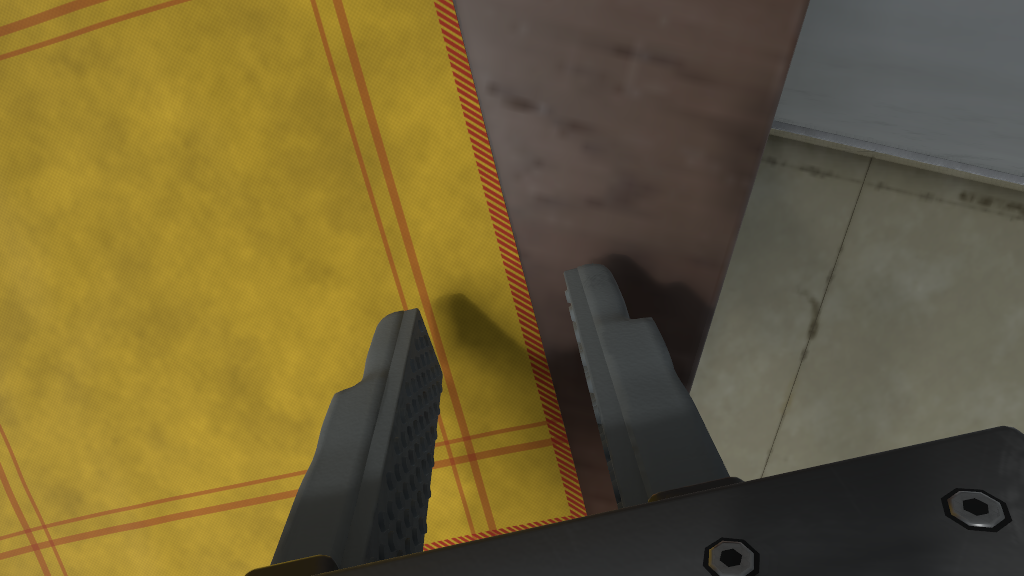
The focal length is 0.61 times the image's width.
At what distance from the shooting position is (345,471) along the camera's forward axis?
0.100 m

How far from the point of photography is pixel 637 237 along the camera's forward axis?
168 millimetres

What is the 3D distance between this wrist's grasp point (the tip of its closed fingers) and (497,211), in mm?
32

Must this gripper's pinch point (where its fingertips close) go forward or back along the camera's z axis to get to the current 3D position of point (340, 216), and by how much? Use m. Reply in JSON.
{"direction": "forward", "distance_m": 0.019}

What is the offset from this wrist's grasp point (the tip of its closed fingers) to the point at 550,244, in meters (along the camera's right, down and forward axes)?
(0.013, -0.020, 0.017)

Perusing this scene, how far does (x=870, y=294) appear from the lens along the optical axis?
38.56 inches

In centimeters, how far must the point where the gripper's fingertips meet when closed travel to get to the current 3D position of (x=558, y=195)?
3.9

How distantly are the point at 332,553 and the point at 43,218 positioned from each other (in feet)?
0.490

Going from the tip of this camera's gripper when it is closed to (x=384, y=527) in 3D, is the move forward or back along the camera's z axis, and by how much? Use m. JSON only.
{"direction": "back", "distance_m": 0.060}

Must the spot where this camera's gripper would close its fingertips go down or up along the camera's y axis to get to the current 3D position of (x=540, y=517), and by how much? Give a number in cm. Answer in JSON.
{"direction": "down", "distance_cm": 5.8}

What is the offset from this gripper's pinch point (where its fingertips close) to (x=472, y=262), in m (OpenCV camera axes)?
(-0.008, -0.015, 0.019)

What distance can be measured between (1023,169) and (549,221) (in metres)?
0.854

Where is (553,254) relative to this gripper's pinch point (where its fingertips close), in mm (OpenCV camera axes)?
(14, -18, 18)

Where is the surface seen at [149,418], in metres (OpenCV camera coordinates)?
(-0.107, 0.039, 0.188)

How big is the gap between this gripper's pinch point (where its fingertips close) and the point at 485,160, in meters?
0.043

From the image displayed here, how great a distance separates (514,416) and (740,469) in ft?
3.249

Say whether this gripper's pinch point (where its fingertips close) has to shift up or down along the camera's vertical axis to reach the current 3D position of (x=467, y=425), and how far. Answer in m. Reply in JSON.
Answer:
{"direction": "down", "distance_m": 0.031}

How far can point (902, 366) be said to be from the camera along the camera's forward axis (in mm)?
1001

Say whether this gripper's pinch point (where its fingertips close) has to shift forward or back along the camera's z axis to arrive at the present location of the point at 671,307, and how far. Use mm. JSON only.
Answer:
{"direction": "forward", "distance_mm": 19}

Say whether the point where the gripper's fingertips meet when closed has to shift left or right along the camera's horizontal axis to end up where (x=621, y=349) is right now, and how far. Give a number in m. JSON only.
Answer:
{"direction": "right", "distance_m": 0.022}
